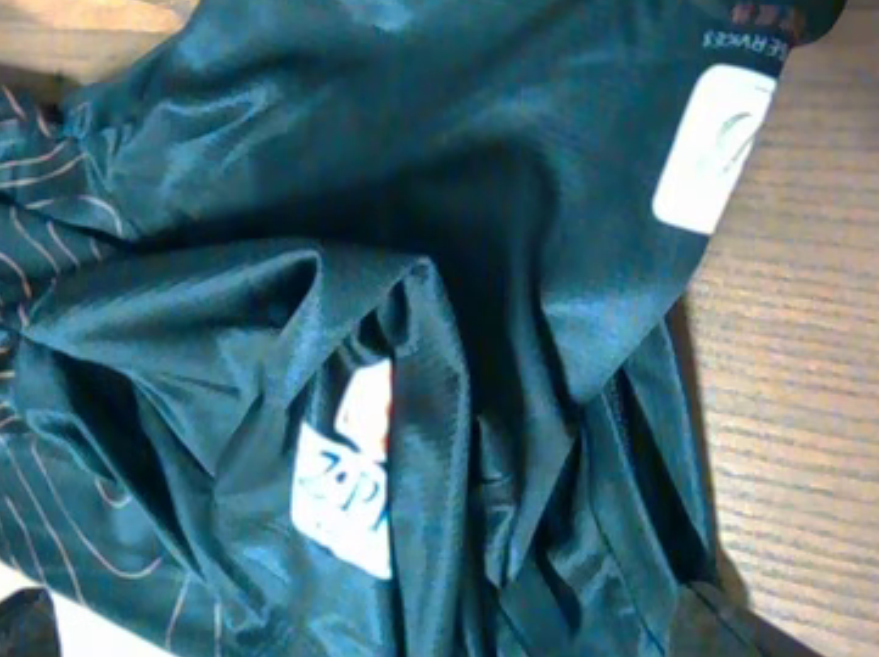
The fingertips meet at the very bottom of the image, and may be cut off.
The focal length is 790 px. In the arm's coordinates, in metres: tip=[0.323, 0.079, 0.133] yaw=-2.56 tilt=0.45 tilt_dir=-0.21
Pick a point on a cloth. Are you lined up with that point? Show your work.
Cloth: pixel (210, 324)
Going straight down, the gripper lands at: (500, 455)
Gap right in the image ~ -0.080 m
Gap up in the image ~ 0.030 m
Image right, in the arm's axes = (cos(yaw), sin(yaw)) = (cos(-2.56), sin(-2.56)) = (-0.836, -0.549)
Image up, in the arm's axes = (-sin(yaw), cos(yaw)) = (0.549, -0.836)
Move = gap right * image right + gap up * image up = -0.080 * (-0.836, -0.549) + 0.030 * (0.549, -0.836) = (0.083, 0.019) m
Target = tip + move = (0.323, 0.079) + (0.083, 0.019) = (0.406, 0.098) m
Length of the move = sqrt(0.083**2 + 0.019**2) = 0.085 m
Lined up (within 0.02 m)? 0.085 >= 0.02, so no
